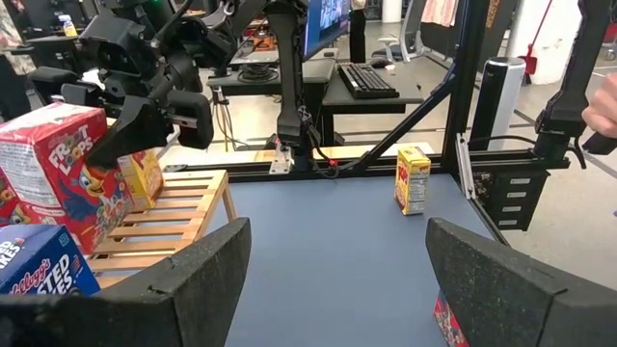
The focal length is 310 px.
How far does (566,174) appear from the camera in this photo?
2118 mm

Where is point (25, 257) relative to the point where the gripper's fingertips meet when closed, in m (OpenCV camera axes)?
(-0.172, 0.027, 0.066)

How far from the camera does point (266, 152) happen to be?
2.945 ft

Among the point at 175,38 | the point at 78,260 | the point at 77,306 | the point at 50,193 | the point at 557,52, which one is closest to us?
the point at 77,306

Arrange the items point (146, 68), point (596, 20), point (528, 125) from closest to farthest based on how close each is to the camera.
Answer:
point (146, 68) → point (596, 20) → point (528, 125)

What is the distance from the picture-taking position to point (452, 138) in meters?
0.71

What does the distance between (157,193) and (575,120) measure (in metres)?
0.84

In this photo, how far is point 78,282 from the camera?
21.1cm

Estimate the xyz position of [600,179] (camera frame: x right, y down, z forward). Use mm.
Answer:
(1909, 22, 2042)

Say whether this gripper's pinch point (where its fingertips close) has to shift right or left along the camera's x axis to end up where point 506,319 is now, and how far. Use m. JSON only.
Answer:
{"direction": "right", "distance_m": 0.033}

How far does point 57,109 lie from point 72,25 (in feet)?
14.30

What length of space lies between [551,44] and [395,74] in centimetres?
338.3

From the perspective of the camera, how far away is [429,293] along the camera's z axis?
18.74 inches

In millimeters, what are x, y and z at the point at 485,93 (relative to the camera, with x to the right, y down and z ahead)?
(797, -377, 1419)

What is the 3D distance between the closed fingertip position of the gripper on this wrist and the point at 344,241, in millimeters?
490

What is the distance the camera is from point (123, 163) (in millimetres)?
372

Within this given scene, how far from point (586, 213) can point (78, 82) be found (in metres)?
2.35

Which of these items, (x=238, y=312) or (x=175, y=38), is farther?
(x=238, y=312)

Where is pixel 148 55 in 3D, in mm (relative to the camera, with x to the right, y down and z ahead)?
(-169, -126, 323)

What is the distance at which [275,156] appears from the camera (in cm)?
84.4

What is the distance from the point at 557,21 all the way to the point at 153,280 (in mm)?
4670

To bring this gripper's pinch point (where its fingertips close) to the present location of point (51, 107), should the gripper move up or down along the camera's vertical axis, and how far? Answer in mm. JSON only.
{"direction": "up", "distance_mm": 79}

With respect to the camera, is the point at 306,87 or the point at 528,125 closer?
the point at 306,87

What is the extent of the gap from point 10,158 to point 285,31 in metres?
0.49

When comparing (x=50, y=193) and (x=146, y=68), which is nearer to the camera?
(x=50, y=193)

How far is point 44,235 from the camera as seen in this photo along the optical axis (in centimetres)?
19.0

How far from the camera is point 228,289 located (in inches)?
3.37
